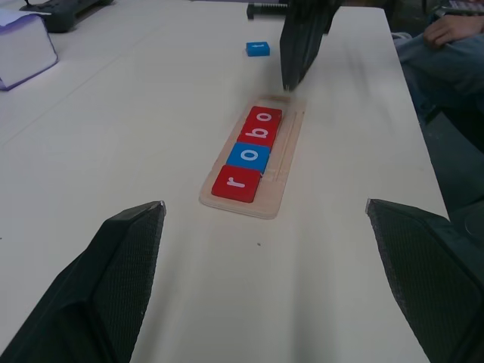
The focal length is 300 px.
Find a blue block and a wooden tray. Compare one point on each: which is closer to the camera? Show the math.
Blue block: at (256, 49), depth ≈ 41.9 cm
Wooden tray: at (281, 162), depth ≈ 26.3 cm
Depths: 26.3 < 41.9
Closer to the camera: wooden tray
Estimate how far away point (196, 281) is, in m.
0.19
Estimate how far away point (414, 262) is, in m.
0.08
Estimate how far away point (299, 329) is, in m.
0.17
